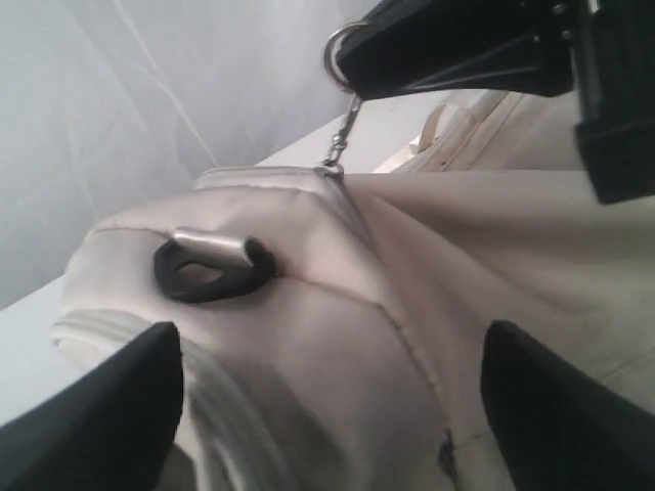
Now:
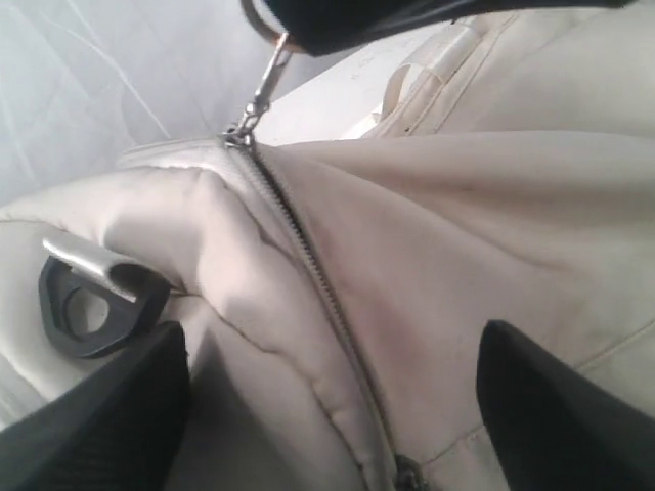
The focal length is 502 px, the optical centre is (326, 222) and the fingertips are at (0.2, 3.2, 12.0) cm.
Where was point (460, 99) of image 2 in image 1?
[494, 137]
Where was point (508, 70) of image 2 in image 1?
[539, 112]
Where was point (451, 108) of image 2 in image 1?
[486, 145]
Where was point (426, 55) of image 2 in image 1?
[462, 97]
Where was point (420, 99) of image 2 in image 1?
[457, 135]
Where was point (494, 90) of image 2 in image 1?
[525, 130]
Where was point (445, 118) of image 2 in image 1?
[480, 153]
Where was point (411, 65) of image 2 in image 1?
[448, 105]
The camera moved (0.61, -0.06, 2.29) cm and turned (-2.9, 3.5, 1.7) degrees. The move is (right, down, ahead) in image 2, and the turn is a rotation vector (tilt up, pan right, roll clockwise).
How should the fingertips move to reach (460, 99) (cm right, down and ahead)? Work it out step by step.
Match in image 1: (494, 137)
Lens distortion: small
Corrected for the turn = (494, 137) rotated by (2.9, -3.5, -1.7) degrees = (459, 108)
Disparity in y = 108 − 99 = 9 px, too small to triangulate
Depth ≈ 26.5 cm
Right of the camera = (x − centre x) × depth ÷ focal length = (460 − 326) × 26.5 ÷ 502 = 7.1 cm
Down from the camera = (y − centre y) × depth ÷ focal length = (99 − 222) × 26.5 ÷ 502 = -6.5 cm
From the fingertips = (right, down, depth) − fingertips = (7.1, -6.5, 26.5) − (0.2, 3.2, 12.0) = (6.9, -9.7, 14.5) cm
Between the fingers? no
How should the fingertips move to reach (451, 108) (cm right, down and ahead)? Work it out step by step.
Match in image 1: (486, 145)
Lens distortion: small
Corrected for the turn = (486, 145) rotated by (2.9, -3.5, -1.7) degrees = (451, 116)
Disparity in y = 116 − 108 = 8 px, too small to triangulate
Depth ≈ 26.5 cm
Right of the camera = (x − centre x) × depth ÷ focal length = (451 − 326) × 26.5 ÷ 502 = 6.6 cm
Down from the camera = (y − centre y) × depth ÷ focal length = (108 − 222) × 26.5 ÷ 502 = -6.0 cm
From the fingertips = (right, down, depth) − fingertips = (6.6, -6.0, 26.5) − (0.2, 3.2, 12.0) = (6.4, -9.2, 14.5) cm
Between the fingers? no
